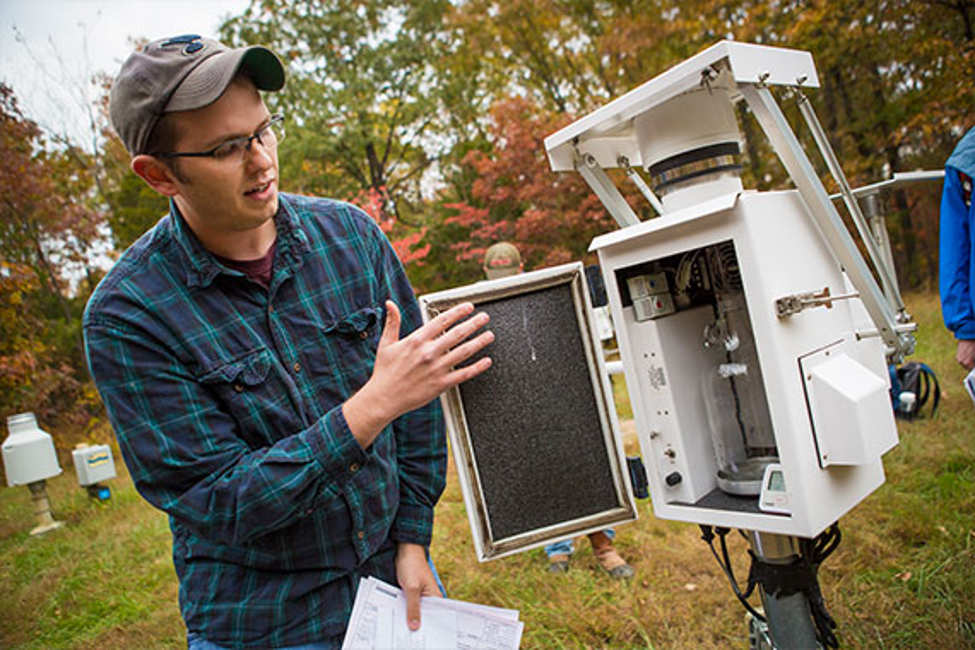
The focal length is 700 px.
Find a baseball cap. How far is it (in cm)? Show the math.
Location: (182, 81)
Endpoints: (108, 108), (269, 50)
Span in pixels = sqrt((269 - 108)^2 + (108 - 50)^2) = 171 px
True span: about 25.0 cm
Depth = focal length * true span / span in pixels = 700 * 25.0 / 171 = 102.3 cm
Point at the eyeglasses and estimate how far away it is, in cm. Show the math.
Location: (240, 142)
Endpoints: (156, 156), (283, 130)
Span in pixels = sqrt((283 - 156)^2 + (156 - 130)^2) = 130 px
True span: about 19.9 cm
Depth = focal length * true span / span in pixels = 700 * 19.9 / 130 = 107.2 cm
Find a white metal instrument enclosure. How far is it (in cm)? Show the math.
Location: (780, 356)
Endpoints: (698, 206), (808, 534)
Span in pixels = sqrt((808 - 698)^2 + (534 - 206)^2) = 346 px
True span: about 56.4 cm
Depth = focal length * true span / span in pixels = 700 * 56.4 / 346 = 114.1 cm
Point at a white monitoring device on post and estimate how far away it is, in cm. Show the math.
Location: (738, 301)
Endpoints: (673, 69), (803, 534)
Span in pixels = sqrt((803 - 673)^2 + (534 - 69)^2) = 483 px
True span: about 83.0 cm
Depth = focal length * true span / span in pixels = 700 * 83.0 / 483 = 120.3 cm
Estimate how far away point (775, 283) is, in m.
1.07
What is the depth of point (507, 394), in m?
1.26
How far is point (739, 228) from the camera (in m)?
1.06
